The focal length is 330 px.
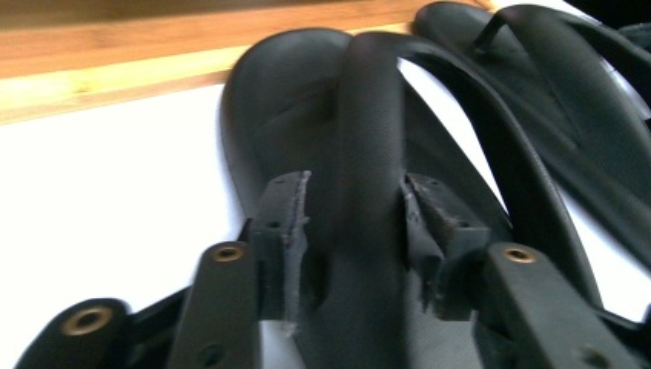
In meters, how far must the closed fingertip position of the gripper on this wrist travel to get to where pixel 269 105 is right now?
0.098

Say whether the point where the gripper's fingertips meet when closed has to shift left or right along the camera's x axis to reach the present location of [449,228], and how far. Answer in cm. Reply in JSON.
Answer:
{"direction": "right", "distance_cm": 1.8}

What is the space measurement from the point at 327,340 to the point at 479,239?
0.049 m

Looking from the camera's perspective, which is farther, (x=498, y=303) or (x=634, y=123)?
(x=634, y=123)

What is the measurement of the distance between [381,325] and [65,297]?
0.367 feet

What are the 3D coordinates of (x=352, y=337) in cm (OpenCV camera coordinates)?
(0.7, 3.9, 8.5)

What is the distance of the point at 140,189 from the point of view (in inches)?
5.81

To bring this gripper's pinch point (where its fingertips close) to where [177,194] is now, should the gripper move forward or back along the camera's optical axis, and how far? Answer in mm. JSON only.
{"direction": "forward", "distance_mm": 37}

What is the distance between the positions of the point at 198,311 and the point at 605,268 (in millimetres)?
221

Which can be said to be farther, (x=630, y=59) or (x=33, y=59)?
(x=630, y=59)

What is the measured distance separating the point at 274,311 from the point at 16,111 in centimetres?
16.2

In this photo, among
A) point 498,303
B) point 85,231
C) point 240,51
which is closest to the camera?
point 498,303

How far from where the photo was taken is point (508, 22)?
21.5cm

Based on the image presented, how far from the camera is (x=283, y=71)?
0.201 m

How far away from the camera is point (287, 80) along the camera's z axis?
0.199m

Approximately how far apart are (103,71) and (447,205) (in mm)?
183

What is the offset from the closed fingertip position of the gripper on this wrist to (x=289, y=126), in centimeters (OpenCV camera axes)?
(-2.9, -3.8, 6.2)

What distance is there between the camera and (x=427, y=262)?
0.077 m

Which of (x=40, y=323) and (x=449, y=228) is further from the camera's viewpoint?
(x=40, y=323)

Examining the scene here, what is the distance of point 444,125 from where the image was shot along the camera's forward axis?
22.0 cm

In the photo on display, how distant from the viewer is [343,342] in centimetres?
8.7

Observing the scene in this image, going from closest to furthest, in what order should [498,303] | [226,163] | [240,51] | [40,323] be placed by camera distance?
[498,303] → [40,323] → [226,163] → [240,51]

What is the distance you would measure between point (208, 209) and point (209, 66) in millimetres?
93

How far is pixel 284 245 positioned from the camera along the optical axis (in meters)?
0.071

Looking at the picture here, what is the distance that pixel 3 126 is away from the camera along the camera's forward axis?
0.150m

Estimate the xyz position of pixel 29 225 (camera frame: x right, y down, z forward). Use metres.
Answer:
(-0.115, 0.016, 0.129)

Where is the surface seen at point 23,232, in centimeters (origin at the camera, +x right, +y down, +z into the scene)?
(-11.5, 1.8, 12.7)
